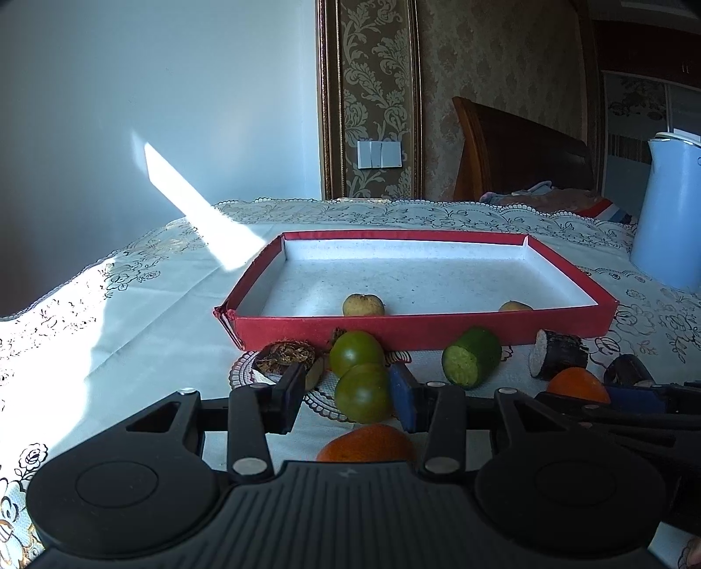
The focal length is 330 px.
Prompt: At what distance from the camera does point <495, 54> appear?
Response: 117.8 centimeters, roughly.

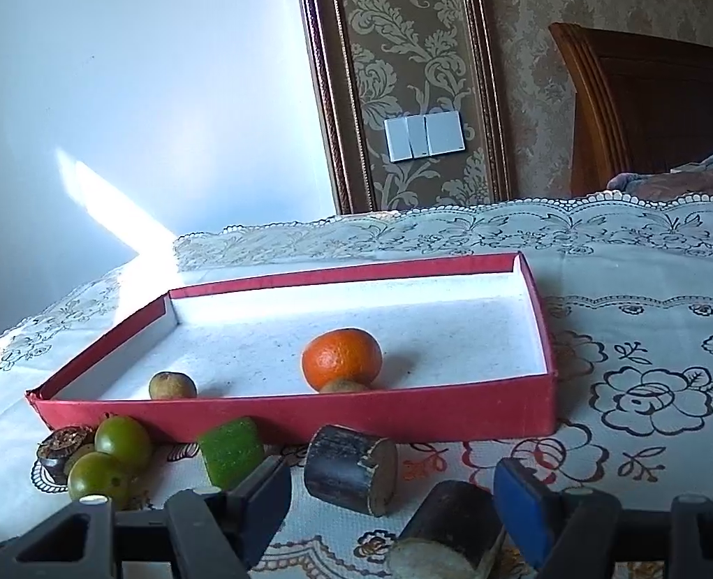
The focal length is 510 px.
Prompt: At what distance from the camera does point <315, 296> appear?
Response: 42.7 centimeters, roughly.

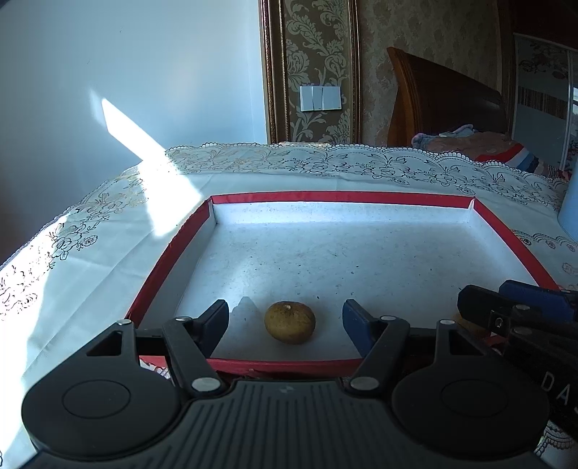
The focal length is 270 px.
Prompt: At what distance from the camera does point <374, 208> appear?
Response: 28.1 centimeters, roughly.

